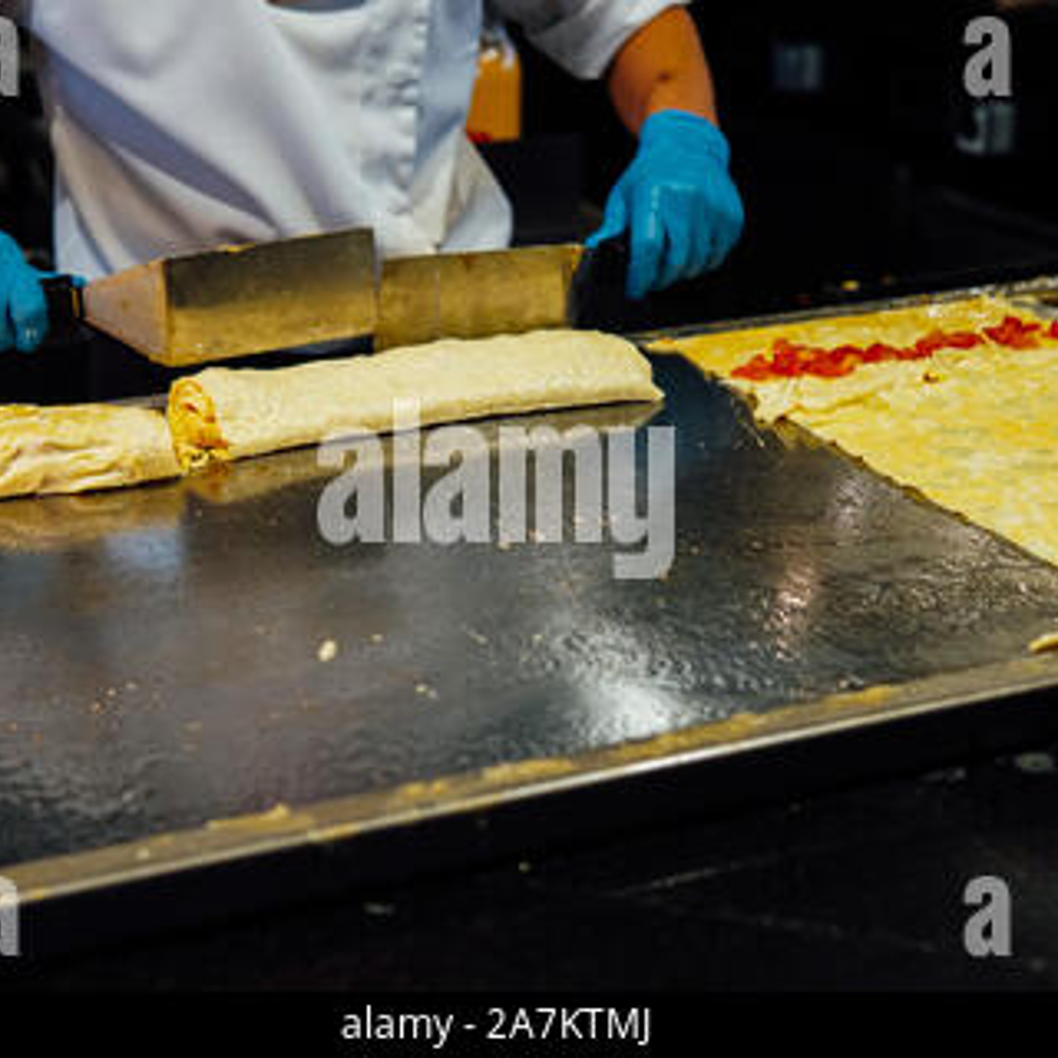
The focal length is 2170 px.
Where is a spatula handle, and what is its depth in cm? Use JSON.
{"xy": [54, 312], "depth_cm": 140.1}
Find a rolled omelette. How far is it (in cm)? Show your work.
Position in the image: (401, 381)
Edges: (170, 418), (649, 362)
Apparent span = √((649 - 170)² + (418 - 362)²) = 482 px
True span ≈ 31.8 cm
Distance from the camera = focal length × true span / apparent span = 2170 × 31.8 / 482 = 143.2 cm
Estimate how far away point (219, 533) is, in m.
1.305
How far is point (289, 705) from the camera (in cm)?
112.9
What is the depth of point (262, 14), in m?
1.473
